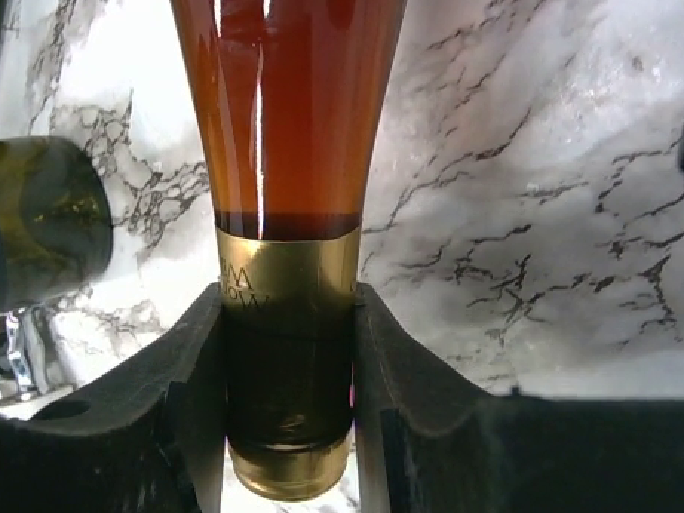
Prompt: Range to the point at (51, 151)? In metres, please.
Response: 0.244 metres

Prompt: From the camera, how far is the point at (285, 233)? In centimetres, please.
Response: 10.7 centimetres

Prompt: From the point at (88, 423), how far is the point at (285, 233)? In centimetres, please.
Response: 4.9 centimetres

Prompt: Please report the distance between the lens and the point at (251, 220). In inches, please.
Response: 4.2 inches

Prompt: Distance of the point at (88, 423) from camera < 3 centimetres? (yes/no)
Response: No

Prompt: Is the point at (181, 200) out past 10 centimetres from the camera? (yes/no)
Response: Yes

